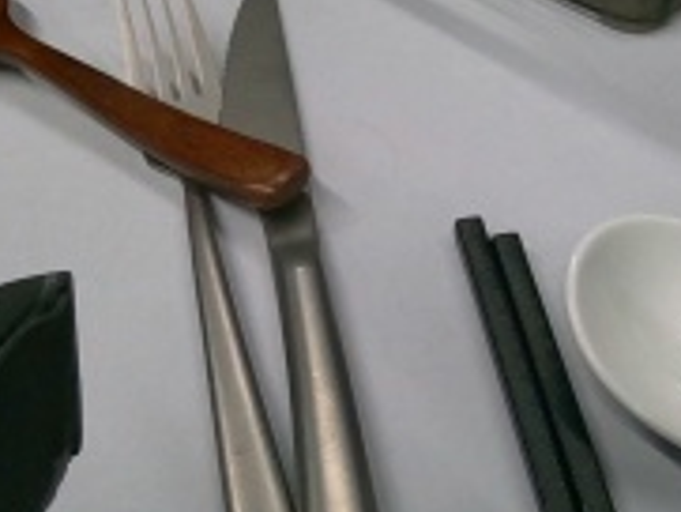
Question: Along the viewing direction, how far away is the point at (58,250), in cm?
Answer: About 18.6 cm.

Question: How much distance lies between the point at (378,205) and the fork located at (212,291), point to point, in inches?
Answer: About 1.7 in.

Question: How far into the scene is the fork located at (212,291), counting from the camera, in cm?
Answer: About 17.0 cm.

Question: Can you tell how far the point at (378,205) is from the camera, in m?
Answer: About 0.185 m.

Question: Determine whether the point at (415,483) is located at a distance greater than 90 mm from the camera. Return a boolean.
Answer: True

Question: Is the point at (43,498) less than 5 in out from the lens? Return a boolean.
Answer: True

